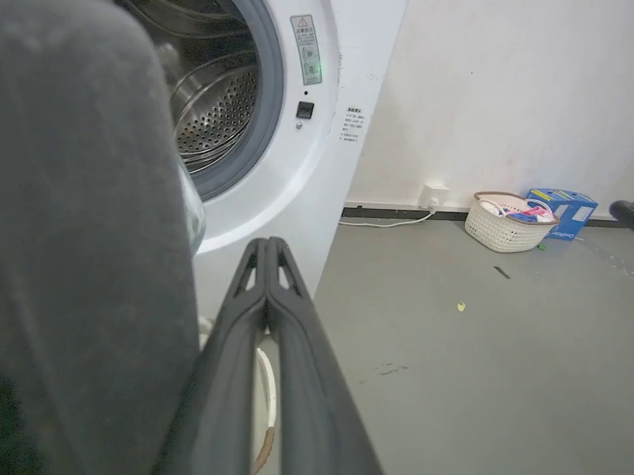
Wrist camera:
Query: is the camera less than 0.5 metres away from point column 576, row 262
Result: No.
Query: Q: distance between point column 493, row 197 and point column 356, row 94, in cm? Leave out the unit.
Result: 111
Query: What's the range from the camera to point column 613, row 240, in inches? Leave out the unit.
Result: 63
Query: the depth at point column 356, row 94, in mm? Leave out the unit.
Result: 431
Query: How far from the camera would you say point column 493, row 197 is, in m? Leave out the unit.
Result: 1.34
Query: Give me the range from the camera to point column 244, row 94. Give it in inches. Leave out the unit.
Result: 28
